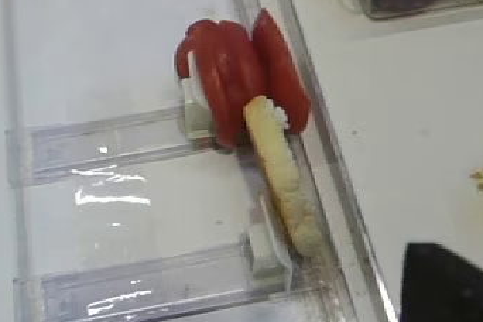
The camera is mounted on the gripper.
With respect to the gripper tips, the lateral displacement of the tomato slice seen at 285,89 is 70mm to the right.
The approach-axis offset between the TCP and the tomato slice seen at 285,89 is 269mm.
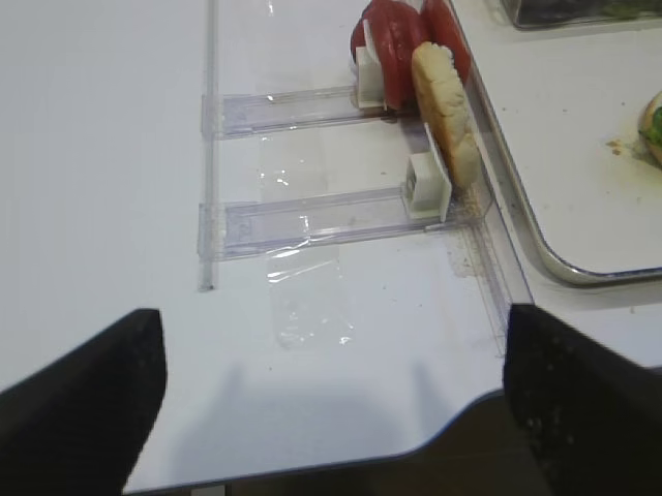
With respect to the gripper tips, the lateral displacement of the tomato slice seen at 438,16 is 72mm to the right.
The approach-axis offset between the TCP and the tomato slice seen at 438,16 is 261mm.
